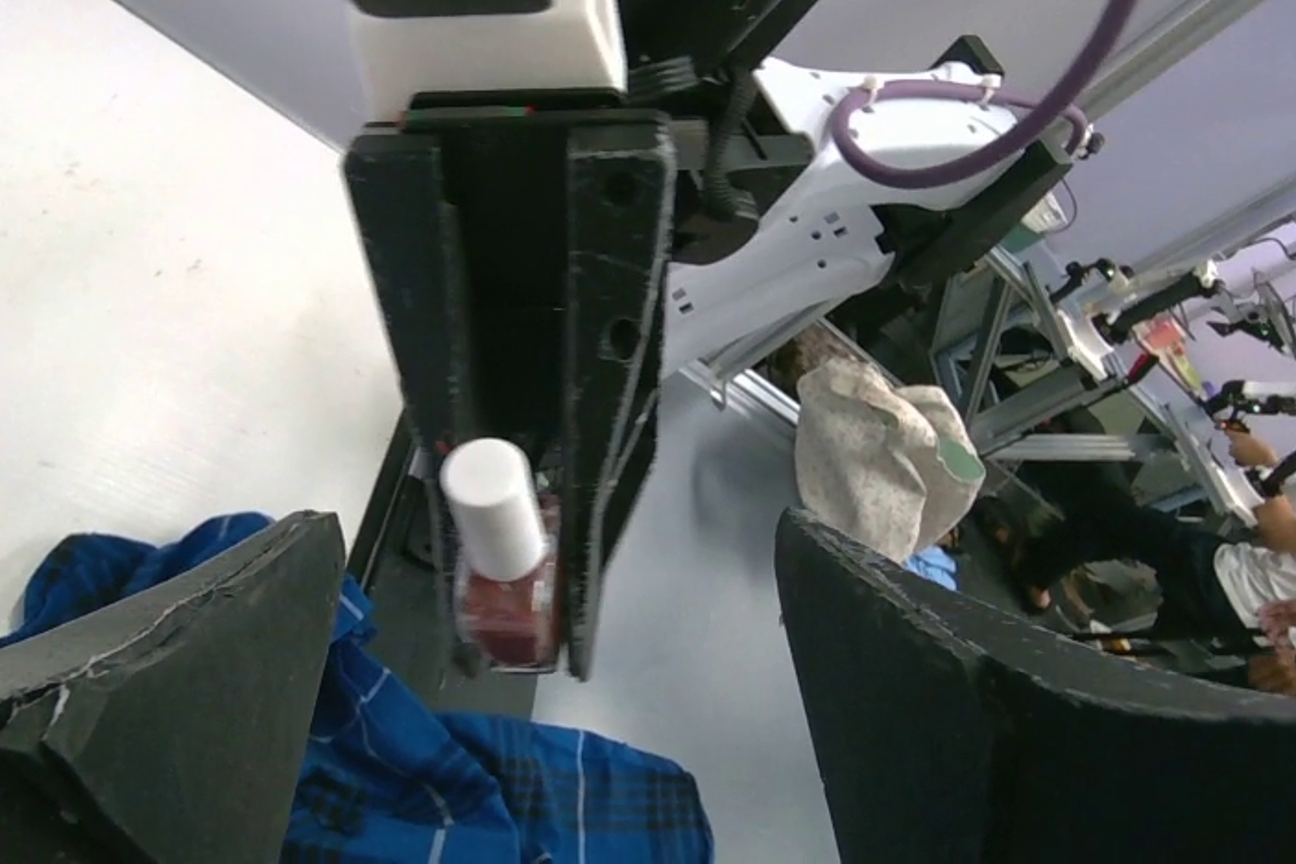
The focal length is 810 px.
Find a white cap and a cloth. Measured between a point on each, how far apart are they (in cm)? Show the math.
White cap: pixel (486, 475), depth ≈ 15.1 cm
Cloth: pixel (888, 466), depth ≈ 80.0 cm
Offset across the image ≈ 34.1 cm
Depth offset = 80.0 − 15.1 = 64.9 cm
Total distance = √(offset across the image² + depth offset²) = √(34.1² + 64.9²) = 73.3 cm
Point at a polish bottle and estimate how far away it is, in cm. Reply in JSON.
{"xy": [506, 567], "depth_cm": 16.5}
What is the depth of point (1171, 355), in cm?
261.7
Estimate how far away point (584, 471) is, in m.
0.186
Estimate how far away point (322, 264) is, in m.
0.601
